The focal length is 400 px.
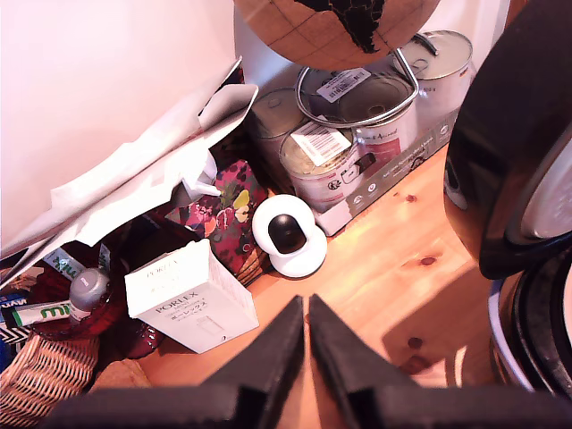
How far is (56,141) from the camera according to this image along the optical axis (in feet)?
1.81

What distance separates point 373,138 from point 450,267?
0.677 ft

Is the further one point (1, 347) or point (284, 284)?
point (284, 284)

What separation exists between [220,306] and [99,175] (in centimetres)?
19.3

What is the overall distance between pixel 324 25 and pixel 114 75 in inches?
11.68

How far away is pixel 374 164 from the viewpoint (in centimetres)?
59.8

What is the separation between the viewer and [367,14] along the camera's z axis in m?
0.40

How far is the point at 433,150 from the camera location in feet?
2.13

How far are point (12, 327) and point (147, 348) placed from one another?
0.523ft

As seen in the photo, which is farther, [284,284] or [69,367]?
[284,284]

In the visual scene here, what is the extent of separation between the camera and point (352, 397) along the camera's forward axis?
0.232 feet

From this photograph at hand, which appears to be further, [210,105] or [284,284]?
[284,284]

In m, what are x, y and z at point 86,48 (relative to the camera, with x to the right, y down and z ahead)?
(-0.248, -0.203, 0.499)

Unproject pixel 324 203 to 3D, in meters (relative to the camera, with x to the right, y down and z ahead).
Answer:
(0.052, -0.015, 0.589)

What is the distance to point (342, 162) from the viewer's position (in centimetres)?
55.0

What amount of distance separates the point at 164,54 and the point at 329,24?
0.857ft

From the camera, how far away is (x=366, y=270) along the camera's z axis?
23.03 inches

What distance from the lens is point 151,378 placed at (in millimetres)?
539

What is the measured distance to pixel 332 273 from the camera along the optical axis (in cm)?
59.9

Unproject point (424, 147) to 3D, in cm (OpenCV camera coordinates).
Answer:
(21.1, -10.4, 63.1)

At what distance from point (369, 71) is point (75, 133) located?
434 mm
